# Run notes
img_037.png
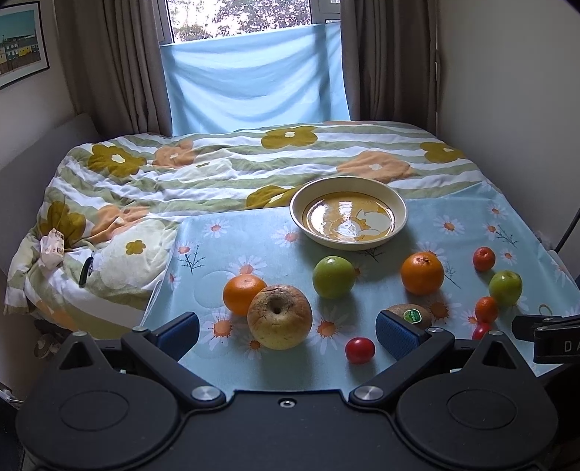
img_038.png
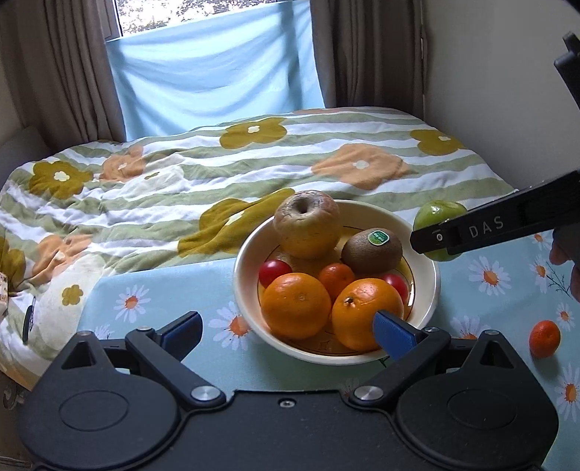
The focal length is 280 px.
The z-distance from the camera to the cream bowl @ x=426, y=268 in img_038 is 248 millimeters.
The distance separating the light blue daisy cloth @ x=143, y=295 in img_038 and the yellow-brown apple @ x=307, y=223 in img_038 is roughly 211 millimeters.
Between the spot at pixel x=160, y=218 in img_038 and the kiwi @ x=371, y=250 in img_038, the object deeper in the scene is the spot at pixel x=160, y=218 in img_038.
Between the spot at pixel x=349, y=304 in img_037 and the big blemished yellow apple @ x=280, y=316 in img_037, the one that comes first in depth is the big blemished yellow apple @ x=280, y=316 in img_037.
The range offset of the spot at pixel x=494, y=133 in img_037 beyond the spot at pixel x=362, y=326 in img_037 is 593 millimeters.
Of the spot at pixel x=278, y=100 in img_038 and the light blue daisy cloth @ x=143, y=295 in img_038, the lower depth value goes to the light blue daisy cloth @ x=143, y=295 in img_038.
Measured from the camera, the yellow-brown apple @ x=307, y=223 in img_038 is 258 millimeters away.
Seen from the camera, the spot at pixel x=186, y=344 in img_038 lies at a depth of 120 millimeters.
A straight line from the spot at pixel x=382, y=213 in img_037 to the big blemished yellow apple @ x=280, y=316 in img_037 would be 291 millimeters long.
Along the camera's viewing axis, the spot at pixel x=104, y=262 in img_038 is 611 millimeters out.
